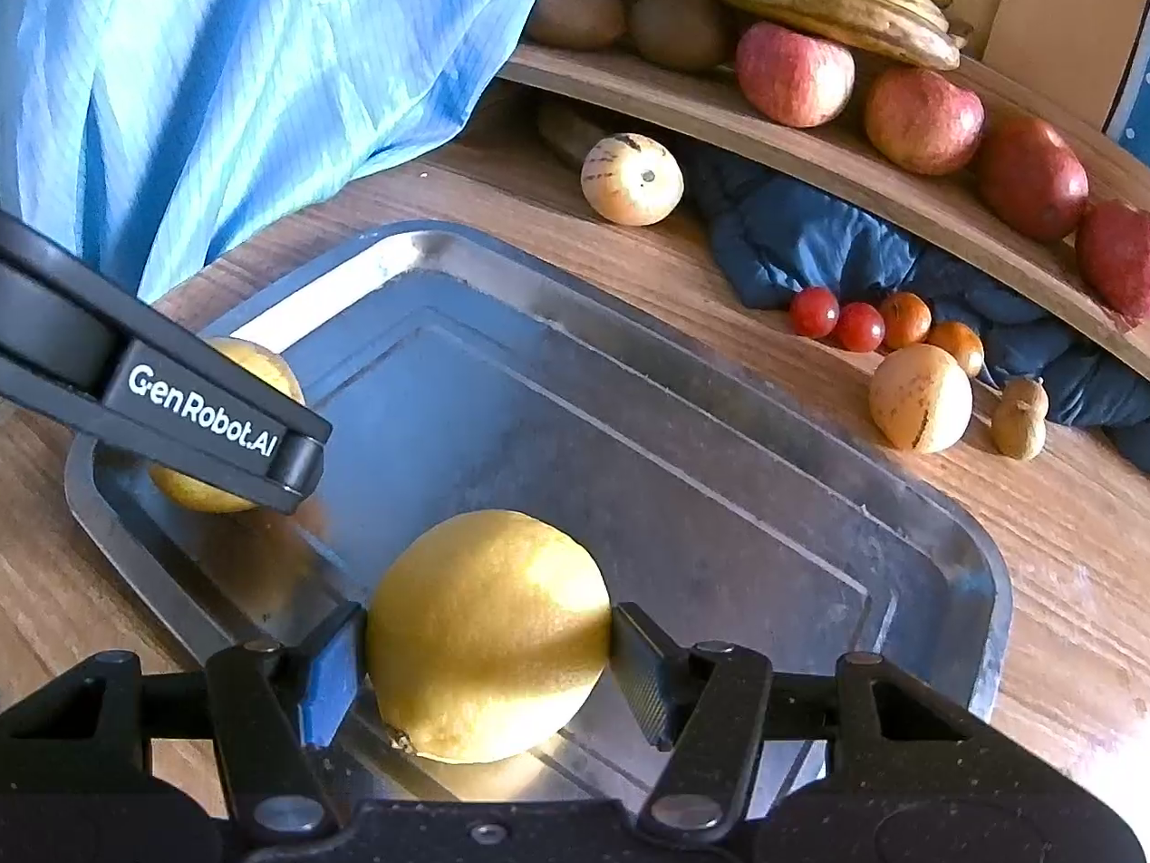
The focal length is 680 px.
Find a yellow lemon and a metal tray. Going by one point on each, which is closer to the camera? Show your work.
Yellow lemon: at (488, 629), depth: about 12.3 cm
Metal tray: at (473, 375), depth: about 25.5 cm
Comparison: 12.3 < 25.5
Closer to the camera: yellow lemon
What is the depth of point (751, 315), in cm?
29.6
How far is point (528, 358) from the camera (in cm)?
26.2
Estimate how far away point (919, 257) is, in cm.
27.6
